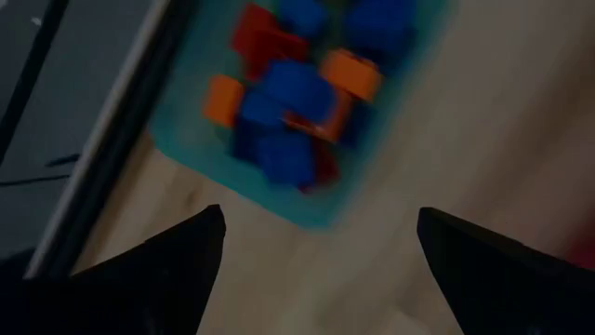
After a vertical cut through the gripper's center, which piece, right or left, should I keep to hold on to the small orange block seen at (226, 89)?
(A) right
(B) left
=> (B) left
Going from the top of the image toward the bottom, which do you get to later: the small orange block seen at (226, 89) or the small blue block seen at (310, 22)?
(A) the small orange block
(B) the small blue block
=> (A) the small orange block
